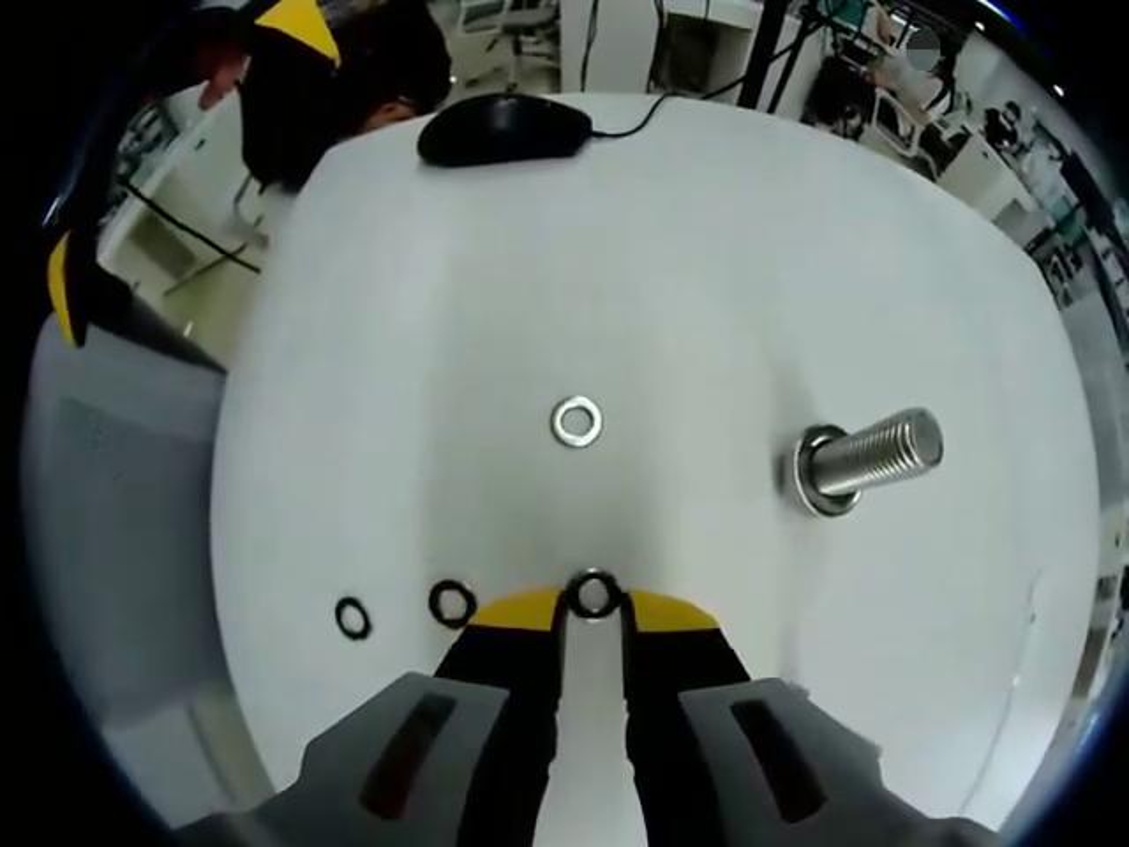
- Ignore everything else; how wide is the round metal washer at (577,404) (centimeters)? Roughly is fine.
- 2 cm
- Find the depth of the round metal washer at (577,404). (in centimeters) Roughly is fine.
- 14 cm
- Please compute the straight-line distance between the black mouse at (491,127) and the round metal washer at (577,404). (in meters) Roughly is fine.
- 0.17 m
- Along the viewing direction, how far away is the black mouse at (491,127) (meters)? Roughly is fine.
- 0.16 m
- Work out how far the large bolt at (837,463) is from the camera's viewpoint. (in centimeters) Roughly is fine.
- 10 cm
